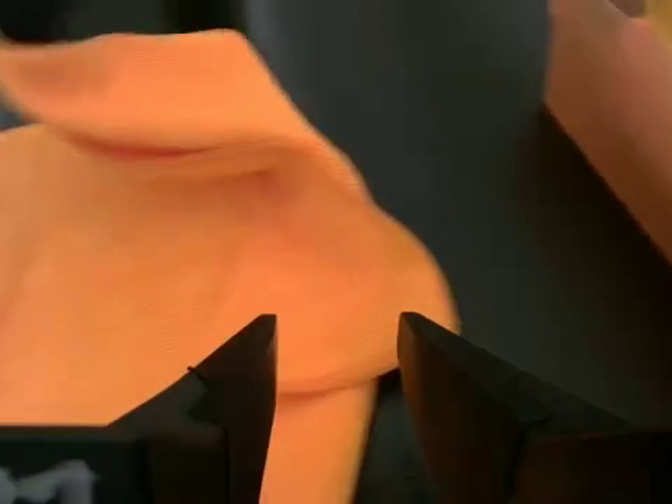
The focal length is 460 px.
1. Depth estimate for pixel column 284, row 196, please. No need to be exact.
Roughly 21 centimeters from the viewpoint.
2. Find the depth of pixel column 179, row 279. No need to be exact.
The depth is 20 centimeters.
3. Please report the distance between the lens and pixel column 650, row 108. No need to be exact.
The depth is 17 centimeters.
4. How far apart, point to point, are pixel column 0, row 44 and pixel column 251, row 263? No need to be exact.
Roughly 14 centimeters in a straight line.
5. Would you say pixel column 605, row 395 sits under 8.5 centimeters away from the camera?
Nope
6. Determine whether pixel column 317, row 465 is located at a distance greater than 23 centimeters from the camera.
Nope
